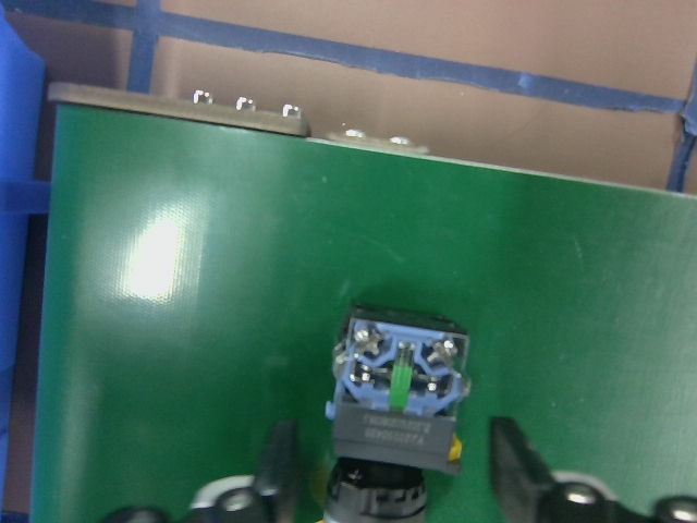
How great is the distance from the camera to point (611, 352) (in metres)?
0.163

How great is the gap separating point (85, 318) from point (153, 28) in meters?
0.131

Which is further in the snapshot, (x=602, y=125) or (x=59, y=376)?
(x=602, y=125)

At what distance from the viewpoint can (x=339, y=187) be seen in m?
0.156

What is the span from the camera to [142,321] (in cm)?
16.0

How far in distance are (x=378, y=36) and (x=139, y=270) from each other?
0.141 metres

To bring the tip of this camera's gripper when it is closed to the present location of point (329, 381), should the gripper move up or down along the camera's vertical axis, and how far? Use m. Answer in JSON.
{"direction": "up", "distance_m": 0.019}

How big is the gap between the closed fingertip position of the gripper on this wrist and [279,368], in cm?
4.3

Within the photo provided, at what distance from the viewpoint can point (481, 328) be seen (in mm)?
162

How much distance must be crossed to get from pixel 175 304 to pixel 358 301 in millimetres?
58

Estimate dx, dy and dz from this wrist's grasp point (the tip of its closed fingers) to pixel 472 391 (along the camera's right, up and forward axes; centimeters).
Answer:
(2.7, 1.6, 0.4)

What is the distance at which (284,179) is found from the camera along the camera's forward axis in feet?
0.510

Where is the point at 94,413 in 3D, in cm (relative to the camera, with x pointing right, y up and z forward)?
(-8.3, -4.8, 16.3)

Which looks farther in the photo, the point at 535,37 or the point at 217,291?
the point at 535,37

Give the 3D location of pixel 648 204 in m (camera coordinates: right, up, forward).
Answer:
(0.093, 0.019, 0.157)

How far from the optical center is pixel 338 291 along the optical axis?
6.29 inches

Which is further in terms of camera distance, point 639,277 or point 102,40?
point 102,40

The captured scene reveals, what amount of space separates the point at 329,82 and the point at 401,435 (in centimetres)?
15.4

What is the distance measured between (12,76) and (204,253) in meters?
0.113

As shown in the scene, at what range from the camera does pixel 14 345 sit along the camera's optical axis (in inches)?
8.91

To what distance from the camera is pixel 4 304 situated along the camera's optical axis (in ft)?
0.703

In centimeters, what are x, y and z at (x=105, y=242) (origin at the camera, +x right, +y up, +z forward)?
(-7.7, 0.7, 15.7)

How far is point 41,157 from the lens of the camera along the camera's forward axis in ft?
0.722

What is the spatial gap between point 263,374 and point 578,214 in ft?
0.367

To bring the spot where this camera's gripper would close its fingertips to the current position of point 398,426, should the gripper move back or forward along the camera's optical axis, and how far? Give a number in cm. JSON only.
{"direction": "back", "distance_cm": 2.7}
